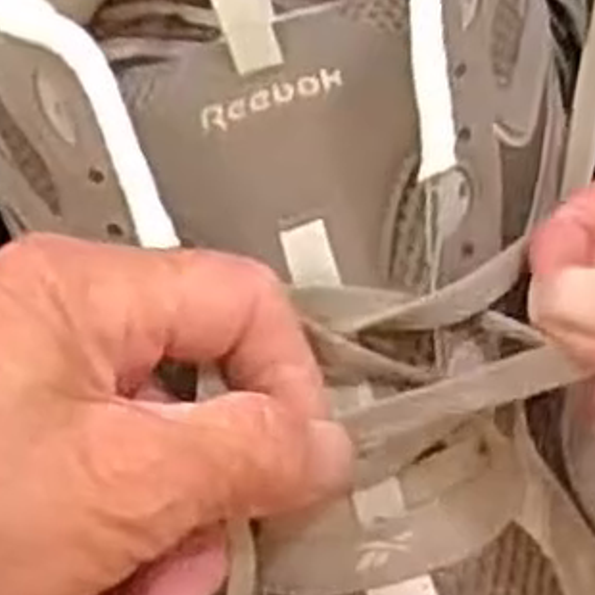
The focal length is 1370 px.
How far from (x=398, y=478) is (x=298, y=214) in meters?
0.06

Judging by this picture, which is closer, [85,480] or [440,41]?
[85,480]

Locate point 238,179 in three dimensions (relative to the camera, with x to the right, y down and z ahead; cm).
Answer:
(-1.3, -2.6, 31.0)

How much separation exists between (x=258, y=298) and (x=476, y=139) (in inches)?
2.21

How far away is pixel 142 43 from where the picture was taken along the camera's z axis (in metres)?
0.36

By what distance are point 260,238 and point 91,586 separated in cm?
10.3

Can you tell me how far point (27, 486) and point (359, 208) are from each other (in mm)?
112

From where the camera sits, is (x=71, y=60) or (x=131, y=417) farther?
(x=71, y=60)

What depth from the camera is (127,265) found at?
251 millimetres

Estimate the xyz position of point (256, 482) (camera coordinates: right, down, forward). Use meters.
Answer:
(-0.007, 0.033, 0.246)

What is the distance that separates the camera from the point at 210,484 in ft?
0.78

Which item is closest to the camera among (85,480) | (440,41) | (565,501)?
(85,480)

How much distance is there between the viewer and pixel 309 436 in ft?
0.86

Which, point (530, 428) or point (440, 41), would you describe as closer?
point (440, 41)

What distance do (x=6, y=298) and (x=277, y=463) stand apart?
0.185 feet

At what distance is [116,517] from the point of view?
0.22 metres

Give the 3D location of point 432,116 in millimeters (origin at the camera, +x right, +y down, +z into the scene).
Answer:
(27, -36, 274)

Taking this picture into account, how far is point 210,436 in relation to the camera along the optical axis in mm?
240

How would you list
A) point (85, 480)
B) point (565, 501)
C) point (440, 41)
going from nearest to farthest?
1. point (85, 480)
2. point (440, 41)
3. point (565, 501)

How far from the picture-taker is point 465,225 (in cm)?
28.4

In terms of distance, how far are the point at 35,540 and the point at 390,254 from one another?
0.375 feet

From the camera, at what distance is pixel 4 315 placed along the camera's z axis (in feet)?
0.77

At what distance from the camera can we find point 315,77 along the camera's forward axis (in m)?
0.31
